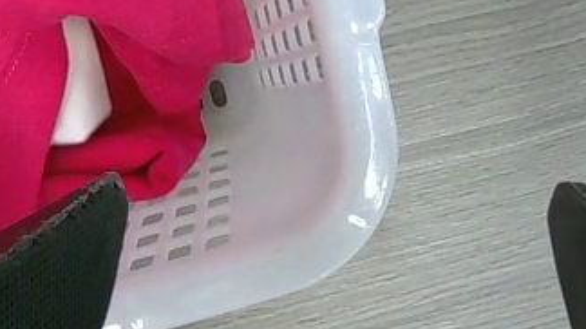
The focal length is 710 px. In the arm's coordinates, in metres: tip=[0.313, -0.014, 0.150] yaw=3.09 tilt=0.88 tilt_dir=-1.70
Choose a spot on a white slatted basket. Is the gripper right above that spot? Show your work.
White slatted basket: at (324, 84)
Where the gripper would land: (333, 176)
Gap right in the picture ≈ -0.002 m
Gap up in the picture ≈ 0.024 m
Picture right, in the arm's axes = (cos(yaw), sin(yaw)) = (cos(3.09), sin(3.09)) = (-0.999, 0.052)
Picture up, in the arm's axes = (-sin(yaw), cos(yaw)) = (-0.052, -0.999)
Move = gap right × picture right + gap up × picture up = -0.002 × (-0.999, 0.052) + 0.024 × (-0.052, -0.999) = (0.001, -0.024) m
Goal = tip + move = (0.313, -0.014) + (0.001, -0.024) = (0.314, -0.038) m
Length of the move = √(0.001² + (-0.024)²) = 0.024 m
Lined up (within 0.02 m)? 0.024 ≥ 0.02, so no
